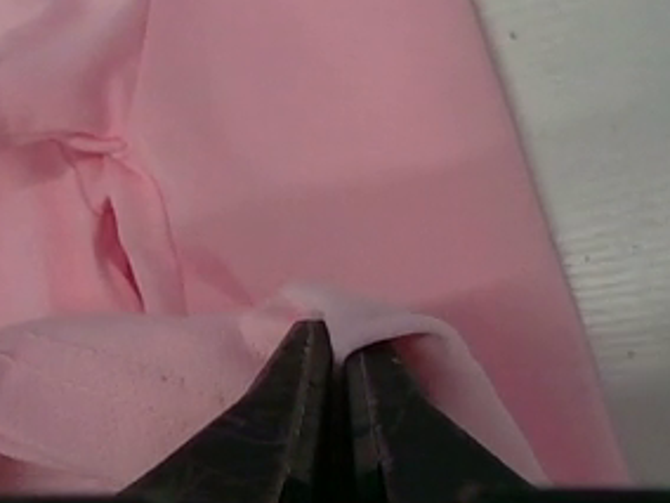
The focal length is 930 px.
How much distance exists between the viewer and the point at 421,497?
3.10 inches

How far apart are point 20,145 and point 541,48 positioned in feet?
0.490

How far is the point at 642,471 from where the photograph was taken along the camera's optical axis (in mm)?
210

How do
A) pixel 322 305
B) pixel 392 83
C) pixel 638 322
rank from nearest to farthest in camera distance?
1. pixel 322 305
2. pixel 638 322
3. pixel 392 83

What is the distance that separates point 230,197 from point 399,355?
0.121 meters

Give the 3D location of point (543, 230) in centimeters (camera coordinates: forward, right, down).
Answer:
(22.3, 5.0, -0.5)

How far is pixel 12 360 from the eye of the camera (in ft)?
0.608

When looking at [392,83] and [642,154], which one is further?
[392,83]

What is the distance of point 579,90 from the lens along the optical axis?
0.222 metres

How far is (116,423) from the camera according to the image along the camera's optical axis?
0.547 feet

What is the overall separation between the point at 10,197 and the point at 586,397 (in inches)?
6.98

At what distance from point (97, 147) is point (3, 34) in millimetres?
50

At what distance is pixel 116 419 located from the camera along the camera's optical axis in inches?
6.58

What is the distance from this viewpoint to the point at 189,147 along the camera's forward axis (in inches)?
10.10

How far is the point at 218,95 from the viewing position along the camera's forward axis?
25.7cm

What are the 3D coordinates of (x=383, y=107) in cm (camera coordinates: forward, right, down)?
(24.0, 1.3, -3.7)

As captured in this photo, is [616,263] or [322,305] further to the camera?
[616,263]

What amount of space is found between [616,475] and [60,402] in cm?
12.2

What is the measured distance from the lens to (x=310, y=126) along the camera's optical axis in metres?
0.246

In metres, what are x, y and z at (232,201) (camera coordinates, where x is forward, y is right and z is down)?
(0.249, -0.027, -0.013)

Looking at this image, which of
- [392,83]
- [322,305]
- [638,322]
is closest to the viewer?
[322,305]

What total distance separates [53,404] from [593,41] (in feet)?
0.485
